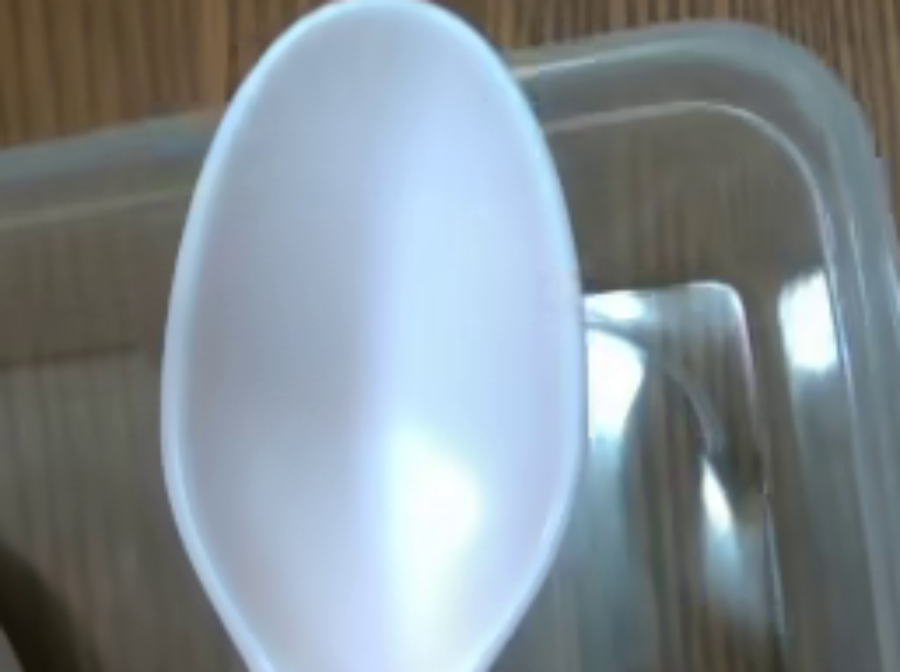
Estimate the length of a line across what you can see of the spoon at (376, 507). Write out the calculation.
Real span ≈ 2.9 cm
Endpoints: (173, 507), (565, 507)
Apparent span = 565 - 173 = 392 px
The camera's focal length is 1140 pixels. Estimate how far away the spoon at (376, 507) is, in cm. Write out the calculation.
Depth = focal length × real span / apparent span = 1140 × 2.9 / 392 = 8.4 cm
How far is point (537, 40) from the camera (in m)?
0.234
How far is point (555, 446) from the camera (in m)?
0.085
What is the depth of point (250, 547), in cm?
8.5
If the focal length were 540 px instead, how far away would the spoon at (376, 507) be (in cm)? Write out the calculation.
Depth = focal length × real span / apparent span = 540 × 2.9 / 392 = 4.0 cm
